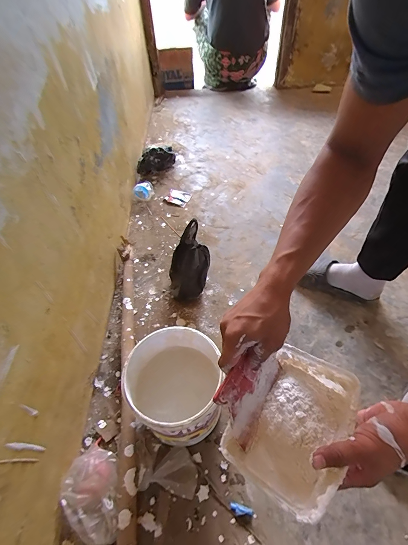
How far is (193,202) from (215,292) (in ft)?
1.47

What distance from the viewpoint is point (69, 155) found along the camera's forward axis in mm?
597

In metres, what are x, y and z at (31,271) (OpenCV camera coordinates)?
(-0.275, -0.002, 0.441)

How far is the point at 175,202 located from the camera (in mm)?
1093

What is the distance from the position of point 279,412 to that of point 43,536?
43.8cm

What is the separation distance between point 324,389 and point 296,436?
80mm

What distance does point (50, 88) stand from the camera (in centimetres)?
53.3

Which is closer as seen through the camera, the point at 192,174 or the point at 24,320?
the point at 24,320

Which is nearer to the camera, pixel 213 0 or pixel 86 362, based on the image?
pixel 86 362

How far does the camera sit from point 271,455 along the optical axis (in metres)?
0.36

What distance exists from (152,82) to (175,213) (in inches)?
50.57

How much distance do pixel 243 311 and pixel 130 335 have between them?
440mm

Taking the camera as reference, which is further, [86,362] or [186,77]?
[186,77]

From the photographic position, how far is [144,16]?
5.608 feet

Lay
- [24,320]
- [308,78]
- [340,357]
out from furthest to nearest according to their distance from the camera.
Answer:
[308,78] > [340,357] > [24,320]

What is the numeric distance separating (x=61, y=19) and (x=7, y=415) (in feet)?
2.60

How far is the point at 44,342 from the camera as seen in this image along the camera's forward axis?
47.5 cm

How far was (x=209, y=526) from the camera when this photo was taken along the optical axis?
1.648ft

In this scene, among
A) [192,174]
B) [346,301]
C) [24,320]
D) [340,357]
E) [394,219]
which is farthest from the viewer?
[192,174]

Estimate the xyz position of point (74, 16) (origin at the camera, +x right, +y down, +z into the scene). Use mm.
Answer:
(-317, -625, 678)

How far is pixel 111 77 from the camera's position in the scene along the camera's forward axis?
94.8 centimetres

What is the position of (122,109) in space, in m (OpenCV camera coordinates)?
(-0.314, -0.628, 1.066)

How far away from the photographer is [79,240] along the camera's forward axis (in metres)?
0.63
